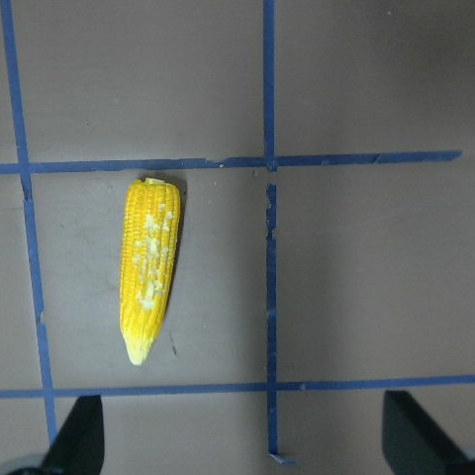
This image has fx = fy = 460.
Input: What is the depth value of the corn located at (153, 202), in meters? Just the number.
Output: 0.41
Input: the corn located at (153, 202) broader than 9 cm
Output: No.
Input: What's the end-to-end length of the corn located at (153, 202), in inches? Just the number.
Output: 7
